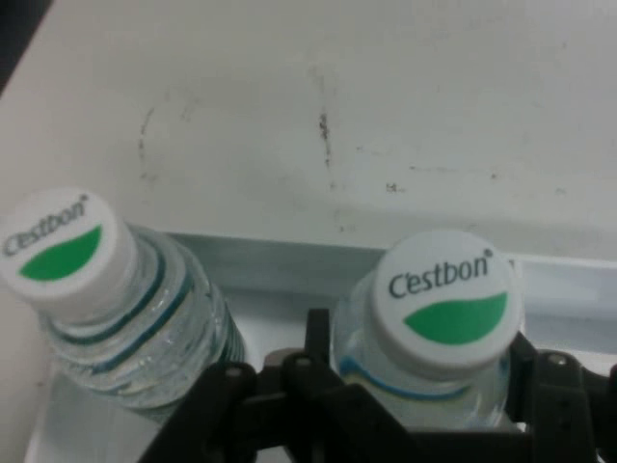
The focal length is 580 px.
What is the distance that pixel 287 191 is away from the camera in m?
0.363

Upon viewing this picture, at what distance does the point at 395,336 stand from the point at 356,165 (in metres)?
0.246

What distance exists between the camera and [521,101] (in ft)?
1.271

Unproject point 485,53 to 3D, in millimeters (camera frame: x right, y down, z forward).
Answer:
(121, -122, 404)

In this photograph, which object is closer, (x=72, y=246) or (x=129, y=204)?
(x=72, y=246)

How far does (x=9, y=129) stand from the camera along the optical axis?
38.4 cm

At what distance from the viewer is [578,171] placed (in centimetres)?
36.7

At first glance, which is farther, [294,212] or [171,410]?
[294,212]

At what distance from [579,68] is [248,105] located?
225 millimetres

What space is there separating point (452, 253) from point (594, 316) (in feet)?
0.678

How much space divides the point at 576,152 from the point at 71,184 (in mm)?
318

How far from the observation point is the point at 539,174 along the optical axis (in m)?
0.366

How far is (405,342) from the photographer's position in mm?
132

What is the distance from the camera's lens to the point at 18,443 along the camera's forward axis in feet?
1.011

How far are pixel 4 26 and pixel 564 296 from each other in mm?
416

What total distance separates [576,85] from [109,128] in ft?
1.016

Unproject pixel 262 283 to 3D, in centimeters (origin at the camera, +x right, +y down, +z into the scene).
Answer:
(-2.6, 2.9, 32.2)

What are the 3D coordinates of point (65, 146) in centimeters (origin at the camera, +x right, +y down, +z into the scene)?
(-15.7, -5.5, 37.9)

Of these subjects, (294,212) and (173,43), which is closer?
(294,212)

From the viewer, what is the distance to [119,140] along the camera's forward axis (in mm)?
380

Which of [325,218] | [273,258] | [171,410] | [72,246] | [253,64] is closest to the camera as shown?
[72,246]

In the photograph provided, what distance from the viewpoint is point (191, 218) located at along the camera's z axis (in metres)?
0.357

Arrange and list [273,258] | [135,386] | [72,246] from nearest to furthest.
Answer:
1. [72,246]
2. [135,386]
3. [273,258]
